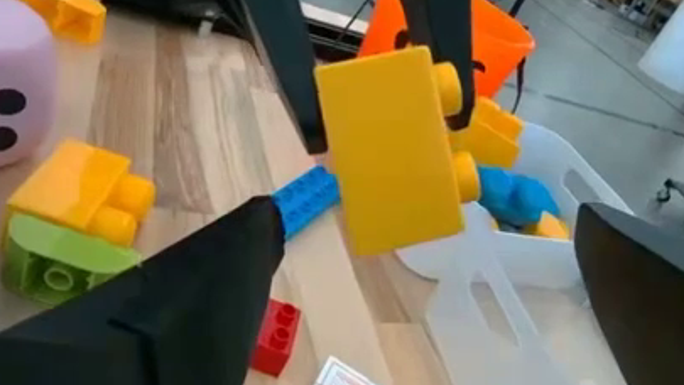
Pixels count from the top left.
1. Compared with the small yellow block at (389, 95), does the blue block at (306, 196) need the focus ring turned more toward minimum focus?
no
2. With zero at the image's left edge, would a horizontal ruler reading at the small yellow block at (389, 95) exceed one at the red block at (281, 314)?
yes
3. When the small yellow block at (389, 95) is pulled away from the red block at (281, 314), which side of the small yellow block at (389, 95) goes last, right or left?
left
4. Does a band rising from the image's bottom edge touch the small yellow block at (389, 95) before it touches the blue block at (306, 196)?
no
